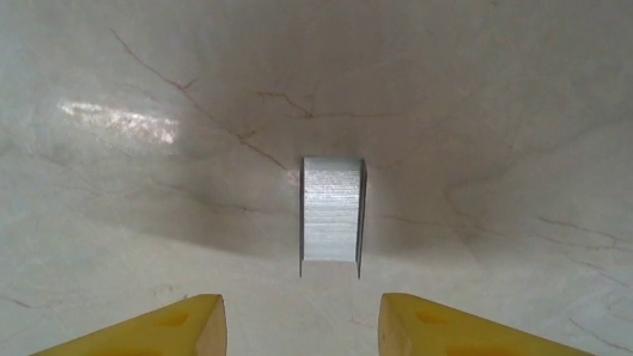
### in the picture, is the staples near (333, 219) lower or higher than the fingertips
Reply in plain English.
In the picture, the staples near (333, 219) appears higher than the fingertips.

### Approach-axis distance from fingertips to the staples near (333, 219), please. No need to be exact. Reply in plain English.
The along-axis distance from the fingertips to the staples near (333, 219) works out to 15 millimeters.

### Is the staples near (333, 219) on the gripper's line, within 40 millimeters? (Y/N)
Y.

